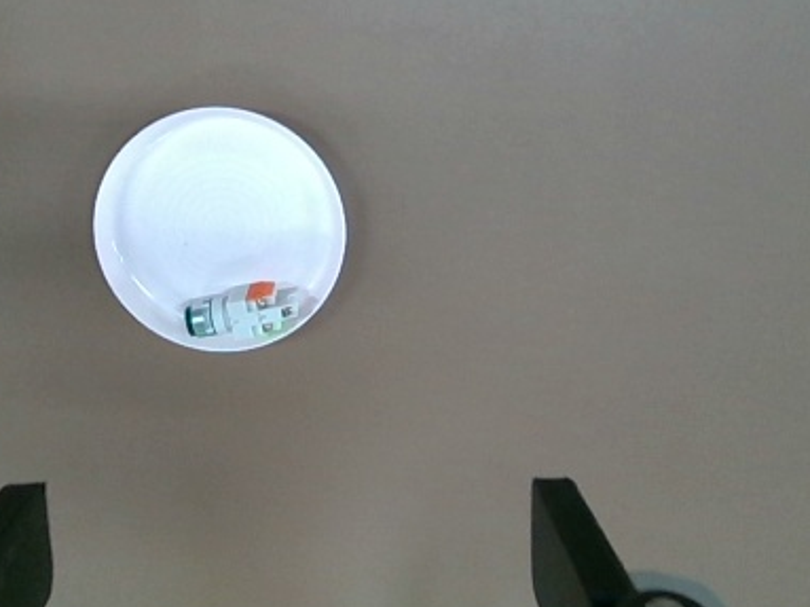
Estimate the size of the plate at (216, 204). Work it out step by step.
Actual size ≈ 18.4 cm
Edge pixels: (94, 229), (345, 229)
Size in pixels = 345 - 94 = 251 px
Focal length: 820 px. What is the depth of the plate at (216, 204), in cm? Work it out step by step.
Depth = focal length × actual size / size in pixels = 820 × 18.4 / 251 = 60.1 cm
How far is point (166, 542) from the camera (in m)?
0.672
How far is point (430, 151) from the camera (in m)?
0.599
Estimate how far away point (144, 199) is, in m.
0.607
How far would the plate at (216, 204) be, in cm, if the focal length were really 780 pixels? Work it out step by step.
Depth = focal length × actual size / size in pixels = 780 × 18.4 / 251 = 57.2 cm
